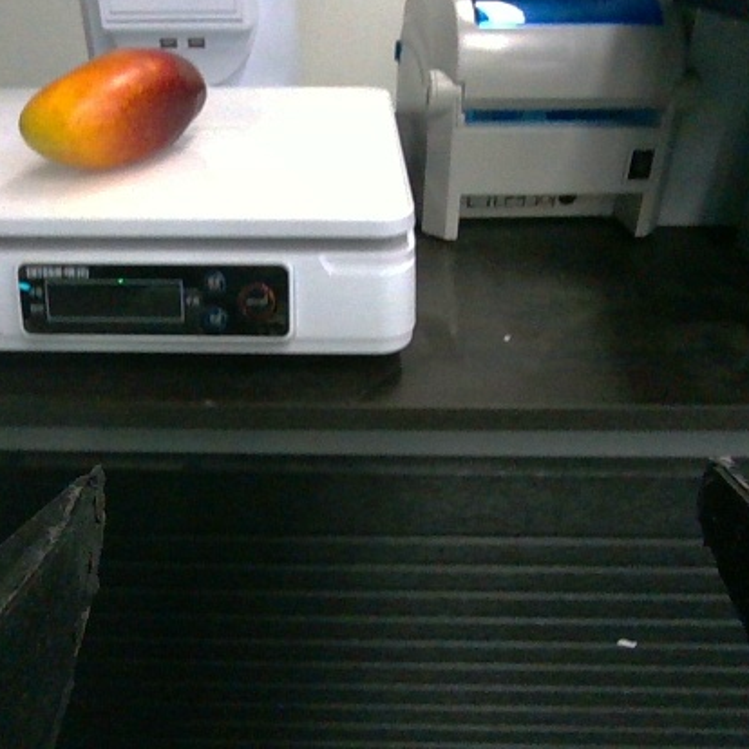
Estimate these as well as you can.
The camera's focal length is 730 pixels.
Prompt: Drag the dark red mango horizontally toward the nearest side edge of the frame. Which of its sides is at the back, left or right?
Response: Right

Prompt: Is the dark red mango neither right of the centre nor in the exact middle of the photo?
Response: Yes

